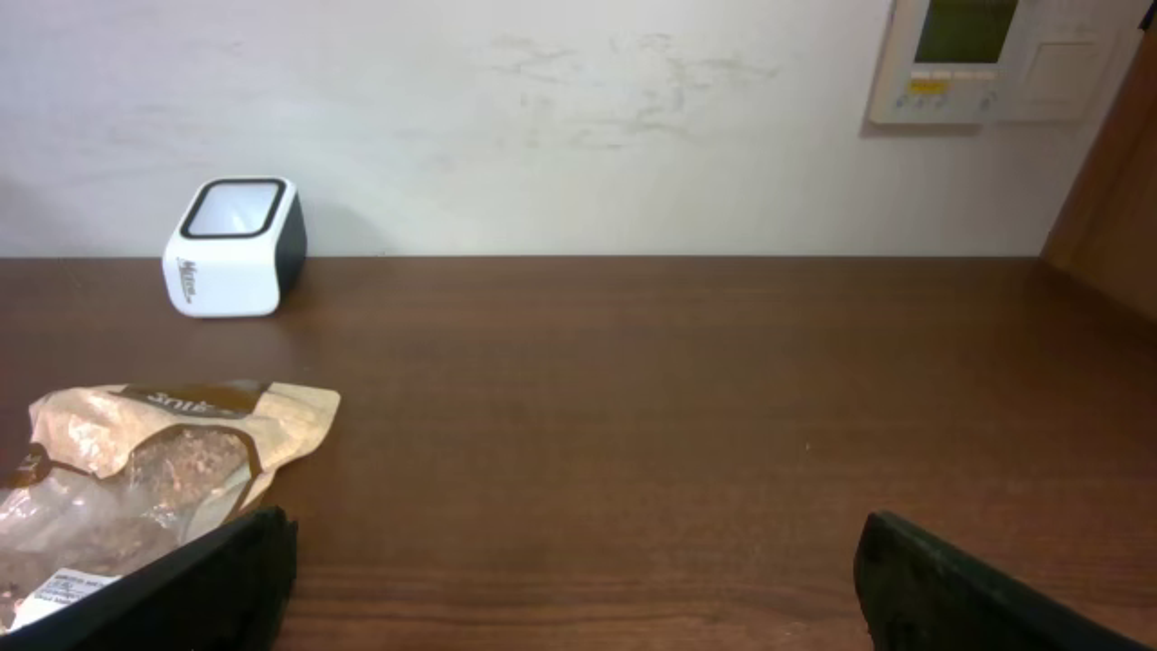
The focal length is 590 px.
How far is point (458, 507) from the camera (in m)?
0.32
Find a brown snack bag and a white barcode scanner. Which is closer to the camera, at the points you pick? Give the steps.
Brown snack bag: pixel (154, 458), depth ≈ 29.9 cm
White barcode scanner: pixel (235, 252), depth ≈ 48.1 cm
Comparison: 29.9 < 48.1
Closer: brown snack bag
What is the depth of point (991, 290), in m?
0.59
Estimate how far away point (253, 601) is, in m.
0.08
